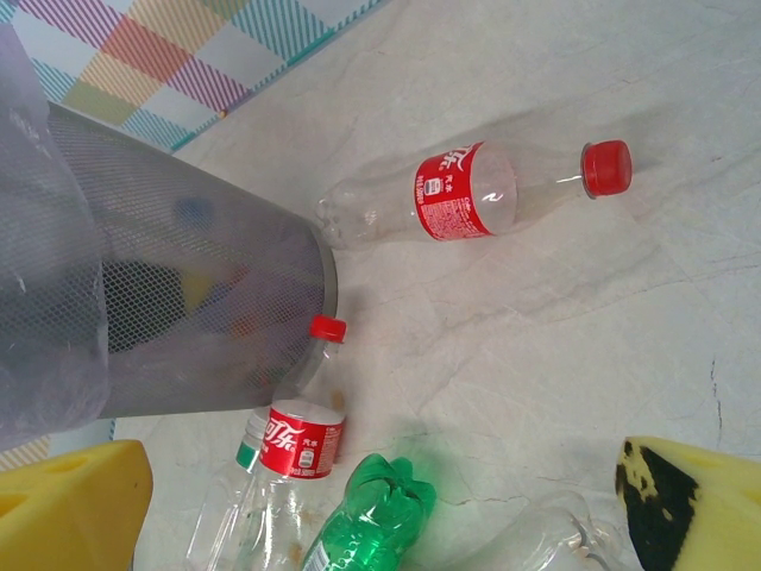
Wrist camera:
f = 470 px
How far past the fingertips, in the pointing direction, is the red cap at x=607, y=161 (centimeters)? approximately 19.1 cm
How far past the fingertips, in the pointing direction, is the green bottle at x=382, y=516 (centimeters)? approximately 13.8 cm
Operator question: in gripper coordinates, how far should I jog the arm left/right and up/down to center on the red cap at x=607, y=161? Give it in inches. 4.9 in to the right; 0.9 in up
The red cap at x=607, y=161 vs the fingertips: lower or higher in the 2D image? higher
